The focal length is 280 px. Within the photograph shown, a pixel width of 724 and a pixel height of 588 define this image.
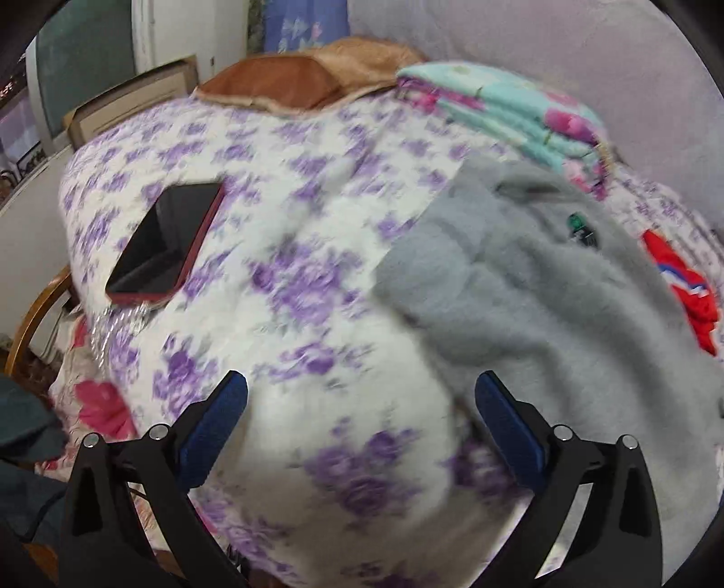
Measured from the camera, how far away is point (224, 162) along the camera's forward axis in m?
0.256

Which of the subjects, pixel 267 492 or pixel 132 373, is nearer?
pixel 267 492

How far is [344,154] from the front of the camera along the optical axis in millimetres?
251

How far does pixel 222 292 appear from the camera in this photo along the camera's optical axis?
5.88 inches

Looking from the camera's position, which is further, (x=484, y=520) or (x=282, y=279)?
(x=282, y=279)

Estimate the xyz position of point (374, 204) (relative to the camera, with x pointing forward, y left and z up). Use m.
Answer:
(0.225, -0.013, 0.078)

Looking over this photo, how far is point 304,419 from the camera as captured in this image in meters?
0.120

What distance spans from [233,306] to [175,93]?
1.204m

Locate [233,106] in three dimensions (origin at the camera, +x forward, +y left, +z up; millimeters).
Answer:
(387, 233, 355)

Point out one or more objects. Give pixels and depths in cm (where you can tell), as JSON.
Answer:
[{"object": "red garment", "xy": [678, 288]}, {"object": "brown cushion", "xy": [290, 82], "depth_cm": 36.3}, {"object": "red case", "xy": [165, 244], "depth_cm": 17.3}]

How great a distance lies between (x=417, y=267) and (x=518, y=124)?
0.409 m

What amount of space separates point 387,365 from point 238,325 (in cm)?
8.3

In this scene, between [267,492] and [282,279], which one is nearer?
[267,492]

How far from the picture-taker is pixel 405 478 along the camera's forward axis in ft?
0.357

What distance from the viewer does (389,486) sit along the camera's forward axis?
10.6 cm

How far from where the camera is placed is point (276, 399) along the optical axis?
0.405 feet

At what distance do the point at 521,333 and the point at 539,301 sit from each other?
0.094ft

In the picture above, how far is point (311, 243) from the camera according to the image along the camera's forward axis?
187mm
